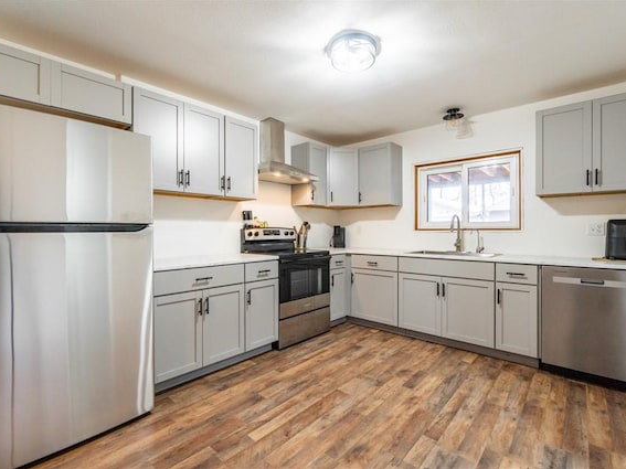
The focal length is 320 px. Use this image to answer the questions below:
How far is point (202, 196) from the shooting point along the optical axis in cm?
306

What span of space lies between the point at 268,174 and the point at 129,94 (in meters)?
1.41

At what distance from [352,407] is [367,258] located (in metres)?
1.84

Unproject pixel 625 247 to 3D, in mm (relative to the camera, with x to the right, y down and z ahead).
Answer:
(2444, 103, 2387)

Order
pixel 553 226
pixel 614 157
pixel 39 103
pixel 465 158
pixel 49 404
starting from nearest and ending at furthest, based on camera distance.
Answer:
pixel 49 404 → pixel 39 103 → pixel 614 157 → pixel 553 226 → pixel 465 158

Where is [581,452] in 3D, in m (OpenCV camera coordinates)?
(1.35, 1.10, 1.55)

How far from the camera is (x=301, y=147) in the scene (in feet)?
12.7

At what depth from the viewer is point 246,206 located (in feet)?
11.7

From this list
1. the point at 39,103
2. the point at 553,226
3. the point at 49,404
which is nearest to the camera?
the point at 49,404

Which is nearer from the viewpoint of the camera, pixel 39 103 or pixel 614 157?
pixel 39 103

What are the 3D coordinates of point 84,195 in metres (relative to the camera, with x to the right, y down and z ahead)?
(-1.19, -0.20, 1.70)

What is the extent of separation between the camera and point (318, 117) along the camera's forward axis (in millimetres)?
3508

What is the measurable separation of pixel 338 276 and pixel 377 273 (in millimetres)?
453

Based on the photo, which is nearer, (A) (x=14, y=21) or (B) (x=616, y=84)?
(A) (x=14, y=21)

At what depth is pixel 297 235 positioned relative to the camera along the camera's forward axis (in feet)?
13.1

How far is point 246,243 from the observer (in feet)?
11.0

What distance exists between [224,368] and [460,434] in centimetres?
180

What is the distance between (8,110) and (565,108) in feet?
12.3

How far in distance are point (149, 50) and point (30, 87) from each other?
0.74m

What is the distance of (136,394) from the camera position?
6.29ft

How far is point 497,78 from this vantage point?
255cm

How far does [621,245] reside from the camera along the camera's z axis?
7.89 ft
